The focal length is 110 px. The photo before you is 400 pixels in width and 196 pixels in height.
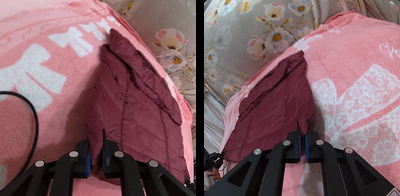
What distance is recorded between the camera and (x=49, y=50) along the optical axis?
0.168 meters

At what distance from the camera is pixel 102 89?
17.5cm

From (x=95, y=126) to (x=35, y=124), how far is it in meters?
0.066

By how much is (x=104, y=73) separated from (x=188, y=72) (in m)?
0.824

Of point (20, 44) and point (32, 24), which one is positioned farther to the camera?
point (32, 24)

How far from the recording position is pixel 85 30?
0.947 ft

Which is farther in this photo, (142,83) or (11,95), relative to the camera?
(142,83)

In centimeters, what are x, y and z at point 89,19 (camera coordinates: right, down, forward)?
(-3.1, -31.7, 36.7)

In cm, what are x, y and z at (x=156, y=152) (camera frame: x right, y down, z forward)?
(12.4, 11.3, 19.1)

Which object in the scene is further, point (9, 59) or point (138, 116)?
point (138, 116)

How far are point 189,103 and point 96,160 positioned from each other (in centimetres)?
110.8

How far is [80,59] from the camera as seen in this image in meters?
0.207

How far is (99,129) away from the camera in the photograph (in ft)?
0.373

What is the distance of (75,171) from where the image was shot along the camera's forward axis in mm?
62

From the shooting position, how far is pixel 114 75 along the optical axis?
22.4 cm

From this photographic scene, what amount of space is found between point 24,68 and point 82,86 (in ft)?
0.310

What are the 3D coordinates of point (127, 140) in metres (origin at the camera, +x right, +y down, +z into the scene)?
(0.047, 0.066, 0.160)

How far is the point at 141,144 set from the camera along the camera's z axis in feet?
0.572

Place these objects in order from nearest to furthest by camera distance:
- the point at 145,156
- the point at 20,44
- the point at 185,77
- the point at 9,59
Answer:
the point at 9,59 → the point at 20,44 → the point at 145,156 → the point at 185,77

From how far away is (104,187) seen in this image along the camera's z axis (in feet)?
0.378

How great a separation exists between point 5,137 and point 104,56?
0.796 feet

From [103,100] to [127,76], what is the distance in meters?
0.131

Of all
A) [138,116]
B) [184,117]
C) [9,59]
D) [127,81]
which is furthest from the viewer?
[184,117]
